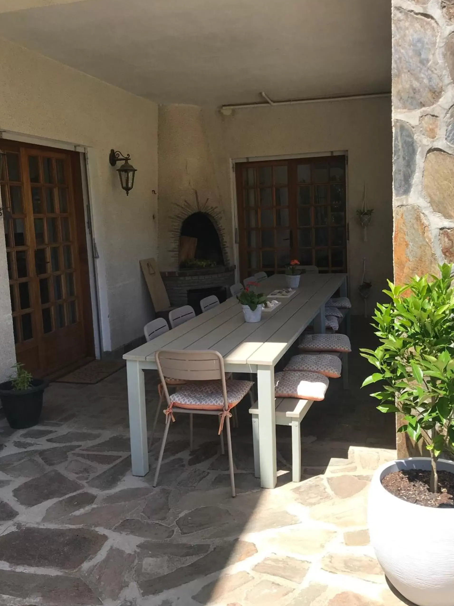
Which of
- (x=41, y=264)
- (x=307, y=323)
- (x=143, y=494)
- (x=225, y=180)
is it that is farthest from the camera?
(x=225, y=180)

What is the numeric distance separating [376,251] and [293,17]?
3685 millimetres

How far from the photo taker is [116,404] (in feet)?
15.3

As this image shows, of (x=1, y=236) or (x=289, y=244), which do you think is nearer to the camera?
(x=1, y=236)

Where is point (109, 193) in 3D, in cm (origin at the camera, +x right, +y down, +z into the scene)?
(-122, -115, 610)

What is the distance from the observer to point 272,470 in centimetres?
307

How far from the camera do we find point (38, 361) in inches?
208

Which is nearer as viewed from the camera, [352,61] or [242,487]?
[242,487]

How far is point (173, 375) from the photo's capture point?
3.11m

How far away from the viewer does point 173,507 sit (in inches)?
117

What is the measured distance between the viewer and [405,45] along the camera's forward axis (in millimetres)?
2459

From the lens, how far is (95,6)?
12.6 ft

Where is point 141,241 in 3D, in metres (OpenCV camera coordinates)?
(-1.01, -0.73, 6.88)

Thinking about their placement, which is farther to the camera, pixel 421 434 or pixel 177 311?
pixel 177 311

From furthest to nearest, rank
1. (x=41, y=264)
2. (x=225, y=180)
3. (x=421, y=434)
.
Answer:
(x=225, y=180) → (x=41, y=264) → (x=421, y=434)

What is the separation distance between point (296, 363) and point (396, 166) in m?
1.63

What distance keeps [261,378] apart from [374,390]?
1949 mm

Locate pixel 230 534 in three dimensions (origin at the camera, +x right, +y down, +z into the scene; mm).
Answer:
(15, 1060, 2696)

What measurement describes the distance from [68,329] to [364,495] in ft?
11.9

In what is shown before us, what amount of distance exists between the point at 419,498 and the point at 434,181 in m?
1.29

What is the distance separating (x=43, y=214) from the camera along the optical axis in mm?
5345

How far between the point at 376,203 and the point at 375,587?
568cm

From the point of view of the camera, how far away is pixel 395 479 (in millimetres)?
2256
